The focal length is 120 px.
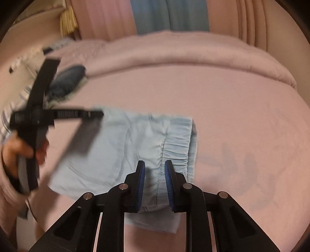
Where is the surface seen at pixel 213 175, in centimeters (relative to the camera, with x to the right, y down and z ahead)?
(8.4, 6.4, 14.7)

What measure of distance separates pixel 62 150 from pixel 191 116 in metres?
0.31

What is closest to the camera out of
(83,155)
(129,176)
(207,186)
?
(129,176)

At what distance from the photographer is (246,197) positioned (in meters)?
0.11

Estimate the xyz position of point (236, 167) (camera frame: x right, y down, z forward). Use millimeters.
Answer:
(126, 56, 146)

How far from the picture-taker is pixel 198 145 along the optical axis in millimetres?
186

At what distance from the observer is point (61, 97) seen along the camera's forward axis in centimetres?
43.1

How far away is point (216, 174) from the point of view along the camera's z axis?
147mm

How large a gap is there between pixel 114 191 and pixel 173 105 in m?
0.23

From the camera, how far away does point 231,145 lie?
6.81 inches

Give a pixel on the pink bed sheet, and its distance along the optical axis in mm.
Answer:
[241, 116], 211 mm

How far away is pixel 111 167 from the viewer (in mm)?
170

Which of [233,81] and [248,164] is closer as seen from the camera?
[248,164]

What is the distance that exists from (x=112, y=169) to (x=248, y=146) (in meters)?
0.23

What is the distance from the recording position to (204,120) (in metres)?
0.22

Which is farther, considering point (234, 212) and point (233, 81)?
point (233, 81)

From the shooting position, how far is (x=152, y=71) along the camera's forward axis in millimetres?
436

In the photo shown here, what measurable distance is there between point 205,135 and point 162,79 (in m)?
0.26
